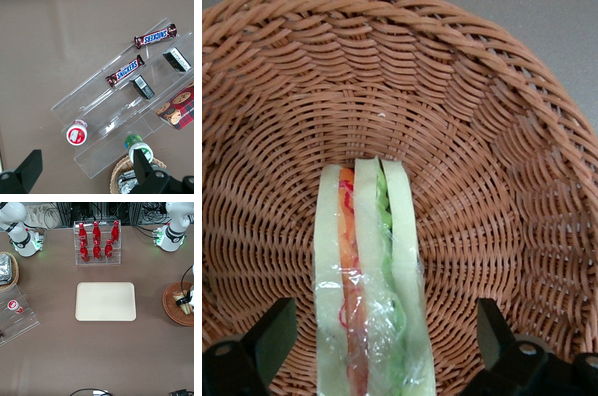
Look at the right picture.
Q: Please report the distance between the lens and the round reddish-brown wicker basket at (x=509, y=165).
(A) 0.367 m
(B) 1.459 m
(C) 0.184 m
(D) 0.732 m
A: (C) 0.184 m
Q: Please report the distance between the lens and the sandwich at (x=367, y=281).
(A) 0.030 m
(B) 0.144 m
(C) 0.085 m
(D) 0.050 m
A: (B) 0.144 m
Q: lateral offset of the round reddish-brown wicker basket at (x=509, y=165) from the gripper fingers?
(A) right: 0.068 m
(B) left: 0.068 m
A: (A) right: 0.068 m
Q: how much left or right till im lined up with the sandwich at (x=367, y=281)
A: left: 0.009 m
